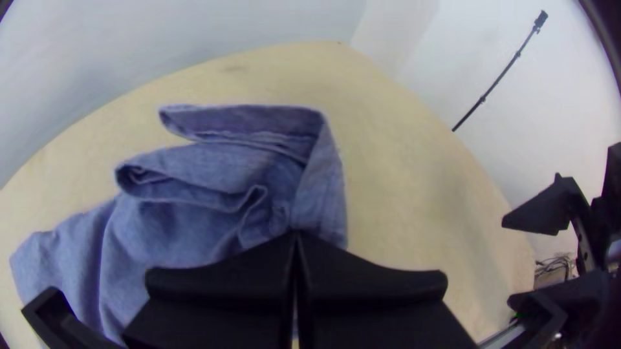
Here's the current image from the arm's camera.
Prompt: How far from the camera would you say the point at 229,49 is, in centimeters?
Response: The z-distance from the camera to the point at 229,49 is 41.6 cm.

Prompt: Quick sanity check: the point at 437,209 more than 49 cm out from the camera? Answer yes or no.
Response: no

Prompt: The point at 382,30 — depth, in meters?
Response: The point at 382,30 lies at roughly 0.795 m from the camera.

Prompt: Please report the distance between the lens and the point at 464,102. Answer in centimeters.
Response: The camera sees the point at 464,102 at a depth of 119.1 cm.

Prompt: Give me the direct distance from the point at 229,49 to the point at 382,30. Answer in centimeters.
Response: The direct distance between the point at 229,49 and the point at 382,30 works out to 77.1 cm.

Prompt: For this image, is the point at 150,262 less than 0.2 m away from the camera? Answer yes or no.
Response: yes

